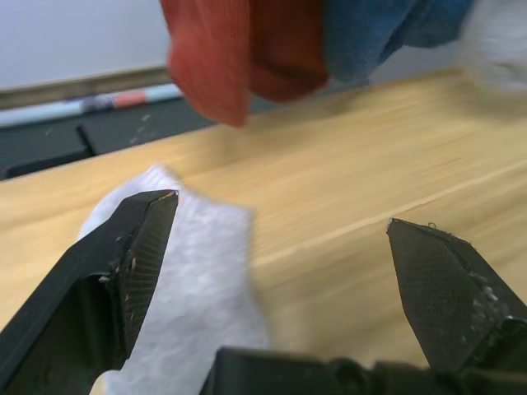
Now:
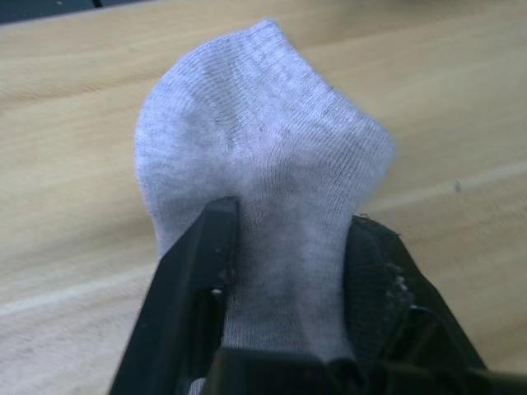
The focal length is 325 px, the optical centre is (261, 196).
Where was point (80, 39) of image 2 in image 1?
[86, 187]
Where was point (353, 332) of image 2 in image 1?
on the gripper
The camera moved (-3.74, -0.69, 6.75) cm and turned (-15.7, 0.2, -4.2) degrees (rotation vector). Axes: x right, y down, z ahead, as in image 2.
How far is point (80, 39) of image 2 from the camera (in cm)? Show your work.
Same point in image 1: (86, 187)
Lens distortion: small
With the camera's turn undone = (86, 187) rotated by (15.7, -0.2, 4.2) degrees = (80, 81)
Shift in y = 81 - 39 = 42 px
Pixels from centre = 81 - 196 = -115 px
Depth = (focal length * move down - pixels from centre * move ahead) / shift = (325 * (-0.69) - (-115) * 6.75) / 42 = (-224.25 - (-776.25)) / 42 = 552 / 42 = 13.1 cm
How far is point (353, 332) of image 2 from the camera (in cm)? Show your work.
Same point in image 1: it moves with the camera, so can't triangulate
Depth: about 7.9 cm
